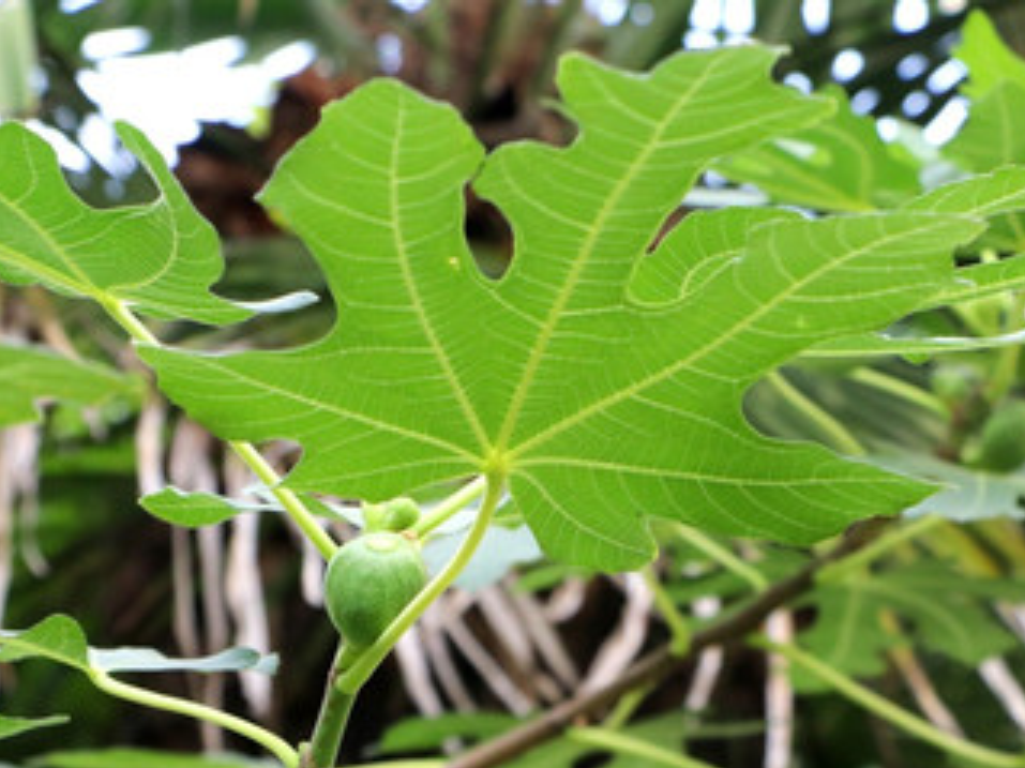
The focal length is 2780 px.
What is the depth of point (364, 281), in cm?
67.0
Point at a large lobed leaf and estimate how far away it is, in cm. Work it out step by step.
Position in the image: (570, 313)
Opposite edges: (152, 351), (949, 281)
Size in the image = √((949 - 152)² + (351 - 281)²) = 800 px
Physical size ≈ 19.4 cm
Distance from the camera = focal length · physical size / size in the image = 2780 · 19.4 / 800 = 67.4 cm
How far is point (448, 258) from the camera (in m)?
0.67
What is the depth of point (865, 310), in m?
0.66
